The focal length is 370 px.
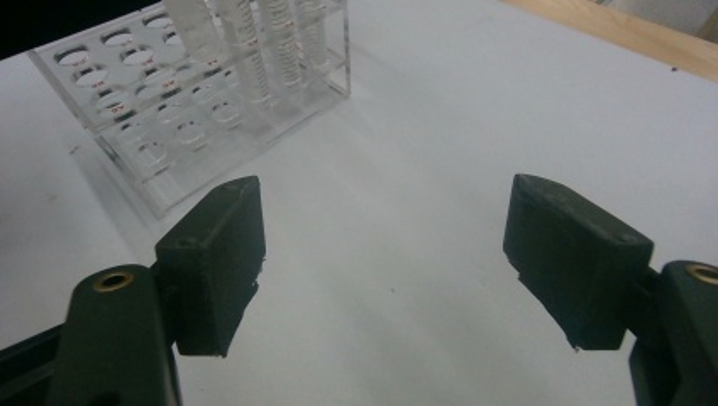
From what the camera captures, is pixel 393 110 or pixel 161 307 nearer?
pixel 161 307

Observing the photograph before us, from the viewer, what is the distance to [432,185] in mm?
222

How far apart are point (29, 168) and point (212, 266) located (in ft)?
0.842

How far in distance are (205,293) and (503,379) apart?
0.466ft

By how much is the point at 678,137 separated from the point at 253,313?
0.929ft

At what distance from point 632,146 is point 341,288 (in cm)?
20.8

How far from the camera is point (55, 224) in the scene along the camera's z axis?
0.214 m

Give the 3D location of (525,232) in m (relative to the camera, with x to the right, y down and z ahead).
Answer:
(0.043, 0.008, 0.094)

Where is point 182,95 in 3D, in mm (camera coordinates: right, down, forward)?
(-96, -59, 200)

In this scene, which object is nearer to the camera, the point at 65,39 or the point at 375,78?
the point at 65,39

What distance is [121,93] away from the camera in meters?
0.176

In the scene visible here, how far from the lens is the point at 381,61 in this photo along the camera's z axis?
29.6cm

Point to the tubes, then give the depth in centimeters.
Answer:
(280, 43), 21.0 centimeters

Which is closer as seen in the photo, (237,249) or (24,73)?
(237,249)

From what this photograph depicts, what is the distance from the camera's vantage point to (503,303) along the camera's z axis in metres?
0.179

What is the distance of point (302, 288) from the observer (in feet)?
0.613

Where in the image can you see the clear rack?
(193, 102)

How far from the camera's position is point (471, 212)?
0.210m

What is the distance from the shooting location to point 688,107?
0.254 metres
